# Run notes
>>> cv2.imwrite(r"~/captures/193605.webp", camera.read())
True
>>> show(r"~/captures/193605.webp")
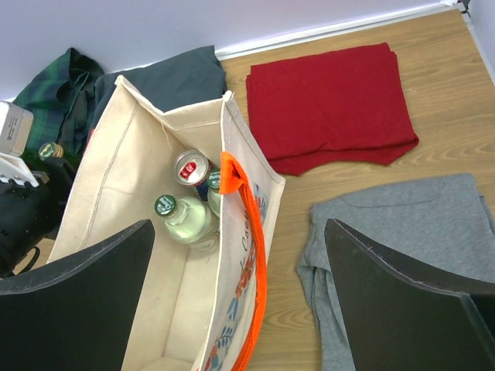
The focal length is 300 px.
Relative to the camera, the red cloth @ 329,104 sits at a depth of 53.5 centimeters.
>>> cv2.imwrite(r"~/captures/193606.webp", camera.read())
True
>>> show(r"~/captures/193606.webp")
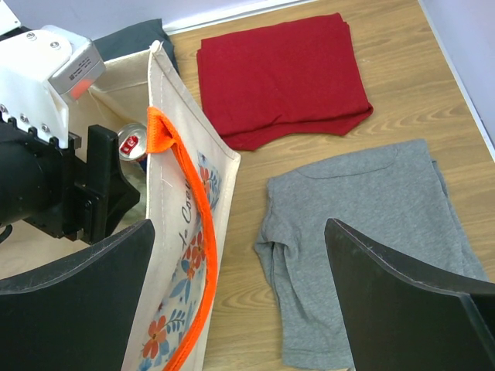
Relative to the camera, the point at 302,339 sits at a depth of 38.0 centimeters.
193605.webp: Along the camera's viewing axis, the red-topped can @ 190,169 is 41.2 centimeters out.
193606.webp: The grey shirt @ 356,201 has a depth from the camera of 41.8 centimeters.
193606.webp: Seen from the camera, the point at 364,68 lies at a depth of 51.8 centimeters.
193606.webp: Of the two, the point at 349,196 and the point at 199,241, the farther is the point at 349,196.
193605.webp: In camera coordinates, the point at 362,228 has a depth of 44.1 centimeters.
